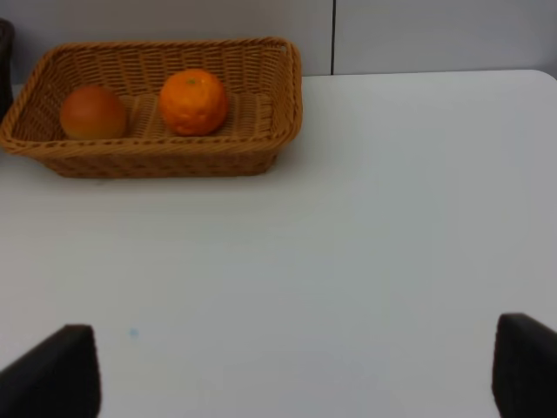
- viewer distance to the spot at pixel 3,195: 54cm
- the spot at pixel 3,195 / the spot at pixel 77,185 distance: 7cm
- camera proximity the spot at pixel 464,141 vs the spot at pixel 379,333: the spot at pixel 379,333
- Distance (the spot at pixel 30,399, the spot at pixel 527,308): 42cm
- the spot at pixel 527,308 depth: 43cm
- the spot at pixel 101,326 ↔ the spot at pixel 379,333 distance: 22cm
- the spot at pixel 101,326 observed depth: 43cm
